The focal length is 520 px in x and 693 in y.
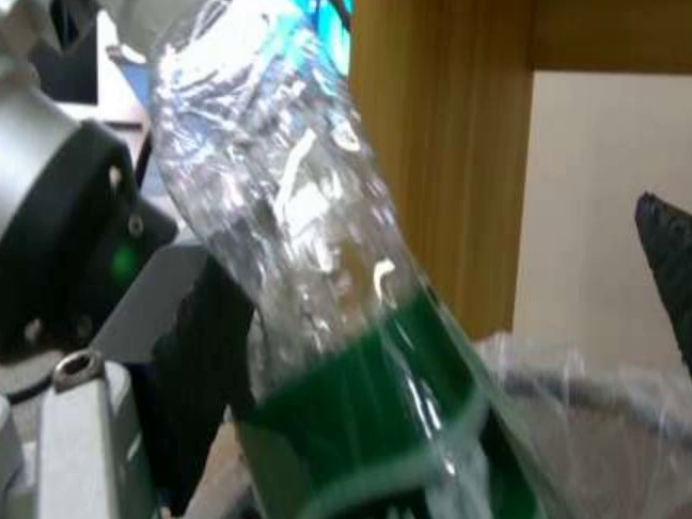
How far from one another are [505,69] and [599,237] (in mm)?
401

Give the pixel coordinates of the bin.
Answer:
[594, 387]

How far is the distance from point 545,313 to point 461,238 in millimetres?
487

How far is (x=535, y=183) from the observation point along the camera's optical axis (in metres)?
1.008

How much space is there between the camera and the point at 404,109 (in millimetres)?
551

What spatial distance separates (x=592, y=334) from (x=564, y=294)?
80 millimetres

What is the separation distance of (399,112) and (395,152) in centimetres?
3.3

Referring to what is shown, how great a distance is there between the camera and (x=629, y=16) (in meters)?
0.623

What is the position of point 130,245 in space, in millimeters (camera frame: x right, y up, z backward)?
(-70, 4, -181)

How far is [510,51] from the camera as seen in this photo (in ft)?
2.249

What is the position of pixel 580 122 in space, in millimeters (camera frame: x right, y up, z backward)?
(453, 199, -938)

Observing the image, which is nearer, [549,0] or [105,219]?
[105,219]

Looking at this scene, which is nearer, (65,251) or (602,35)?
(65,251)

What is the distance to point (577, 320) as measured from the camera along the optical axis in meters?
0.983

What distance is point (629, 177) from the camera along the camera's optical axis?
0.882 meters

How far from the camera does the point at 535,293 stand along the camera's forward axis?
104.2 cm

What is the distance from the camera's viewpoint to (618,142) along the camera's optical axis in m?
0.890

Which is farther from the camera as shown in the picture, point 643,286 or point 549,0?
point 643,286

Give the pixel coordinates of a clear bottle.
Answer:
(304,246)
